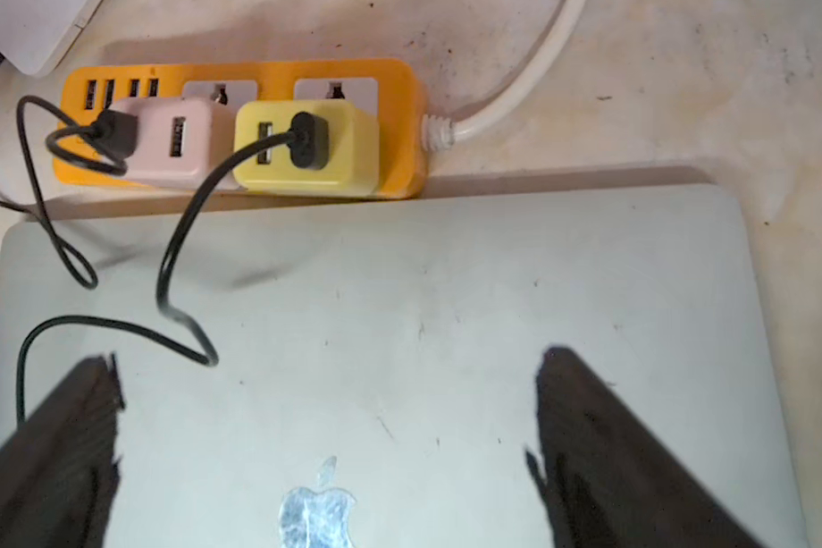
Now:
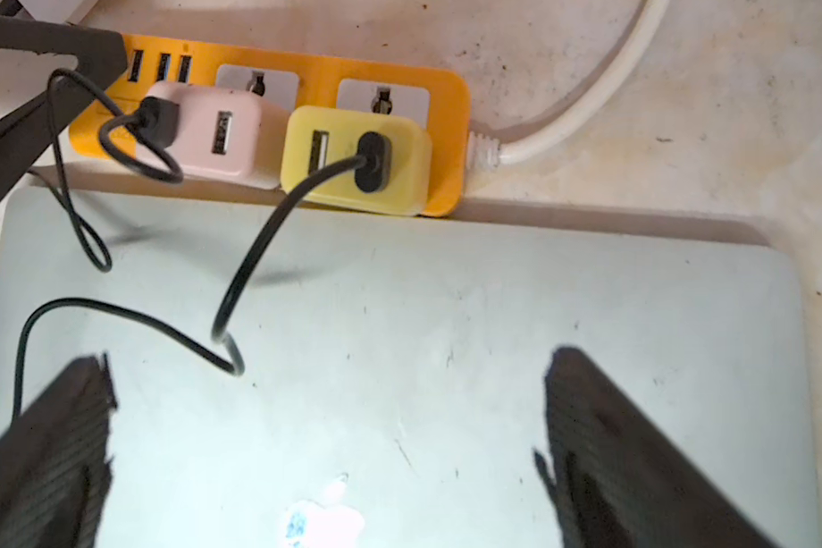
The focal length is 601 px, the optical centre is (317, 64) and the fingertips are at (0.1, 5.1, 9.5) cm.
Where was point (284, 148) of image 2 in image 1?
[234, 143]
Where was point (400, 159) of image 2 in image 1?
[336, 135]
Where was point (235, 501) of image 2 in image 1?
[232, 495]
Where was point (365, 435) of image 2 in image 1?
[349, 416]
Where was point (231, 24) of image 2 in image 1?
[197, 47]
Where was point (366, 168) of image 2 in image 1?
[296, 143]
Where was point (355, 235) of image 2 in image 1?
[322, 226]
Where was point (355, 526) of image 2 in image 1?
[346, 507]
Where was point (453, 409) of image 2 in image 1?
[429, 380]
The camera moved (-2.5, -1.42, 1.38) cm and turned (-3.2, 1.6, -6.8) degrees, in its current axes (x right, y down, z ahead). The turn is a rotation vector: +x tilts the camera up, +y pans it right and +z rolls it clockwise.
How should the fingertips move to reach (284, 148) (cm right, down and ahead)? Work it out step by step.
Match in image 1: (234, 143)
Lens distortion: small
With the camera's turn undone = (234, 143) rotated by (3.2, -1.6, 6.8) degrees = (211, 98)
Disparity in x = 211 - 284 = -73 px
Pixels from centre = 211 - 317 = -106 px
Depth = (focal length * move right - pixels from centre * move ahead) / disparity = (601 * (-2.5) - (-106) * 1.38) / (-73) = (-1502.5 - (-146.28)) / (-73) = -1356.22 / (-73) = 18.6 cm
Right of the camera ~ -1.0 cm
Down from the camera ~ 2.4 cm
From the fingertips = (right, down, depth) - fingertips = (-1.0, 2.4, 18.6) - (0.1, 5.1, 9.5) = (-1.1, -2.7, 9.1) cm
If I closed now, would that point be between the fingertips? no
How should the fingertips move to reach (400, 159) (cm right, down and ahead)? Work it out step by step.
Match in image 1: (336, 135)
Lens distortion: small
With the camera's turn undone = (336, 135) rotated by (3.2, -1.6, 6.8) degrees = (313, 102)
Disparity in x = 313 - 400 = -87 px
Pixels from centre = 313 - 317 = -4 px
Depth = (focal length * move right - pixels from centre * move ahead) / disparity = (601 * (-2.5) - (-4) * 1.38) / (-87) = (-1502.5 - (-5.52)) / (-87) = -1496.98 / (-87) = 17.2 cm
Right of the camera ~ 2.4 cm
Down from the camera ~ 2.5 cm
From the fingertips = (right, down, depth) - fingertips = (2.4, 2.5, 17.2) - (0.1, 5.1, 9.5) = (2.3, -2.6, 7.7) cm
If I closed now, would that point be between the fingertips? no
